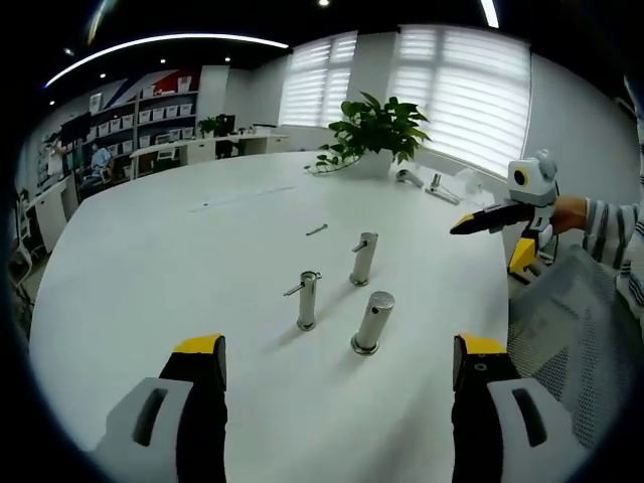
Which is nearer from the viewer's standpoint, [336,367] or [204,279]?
[336,367]

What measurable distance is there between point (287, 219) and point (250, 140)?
11.312 feet

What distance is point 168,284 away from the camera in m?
0.202

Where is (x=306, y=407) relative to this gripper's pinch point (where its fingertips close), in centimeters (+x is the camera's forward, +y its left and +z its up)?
(1.3, 2.6, -6.5)

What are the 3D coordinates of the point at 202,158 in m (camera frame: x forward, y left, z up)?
(2.177, 1.704, 1.121)

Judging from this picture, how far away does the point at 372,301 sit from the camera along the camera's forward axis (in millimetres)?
153

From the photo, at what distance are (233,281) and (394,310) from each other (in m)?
0.194

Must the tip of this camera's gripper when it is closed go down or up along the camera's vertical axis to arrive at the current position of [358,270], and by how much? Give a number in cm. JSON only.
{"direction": "up", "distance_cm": 3.0}

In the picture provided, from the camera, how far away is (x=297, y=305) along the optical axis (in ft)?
0.726

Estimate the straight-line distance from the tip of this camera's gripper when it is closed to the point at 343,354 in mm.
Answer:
73

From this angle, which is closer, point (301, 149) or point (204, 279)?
point (204, 279)

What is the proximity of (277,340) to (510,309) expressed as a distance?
1.151 feet

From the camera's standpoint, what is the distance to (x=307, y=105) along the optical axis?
301.5cm

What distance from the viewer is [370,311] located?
155 mm

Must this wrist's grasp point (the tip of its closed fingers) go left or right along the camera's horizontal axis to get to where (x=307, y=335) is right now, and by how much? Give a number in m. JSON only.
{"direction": "left", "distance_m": 0.031}

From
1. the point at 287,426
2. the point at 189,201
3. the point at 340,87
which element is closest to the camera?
the point at 287,426

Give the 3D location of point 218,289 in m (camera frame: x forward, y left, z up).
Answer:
(0.217, 0.135, -0.050)

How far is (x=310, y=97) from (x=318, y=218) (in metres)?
3.517

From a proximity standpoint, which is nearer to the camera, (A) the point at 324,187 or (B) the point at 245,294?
(B) the point at 245,294

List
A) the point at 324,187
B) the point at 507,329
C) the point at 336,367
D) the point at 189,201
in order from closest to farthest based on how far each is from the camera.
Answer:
the point at 336,367
the point at 507,329
the point at 189,201
the point at 324,187

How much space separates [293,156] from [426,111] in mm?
1844

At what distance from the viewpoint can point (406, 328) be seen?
0.211 m

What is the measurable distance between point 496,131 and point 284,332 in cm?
250.7

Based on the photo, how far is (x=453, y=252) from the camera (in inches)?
15.01

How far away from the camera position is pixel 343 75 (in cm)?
239.0

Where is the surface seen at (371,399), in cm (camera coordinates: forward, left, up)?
(13.9, -2.9, -12.6)

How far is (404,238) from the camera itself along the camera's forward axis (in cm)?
39.6
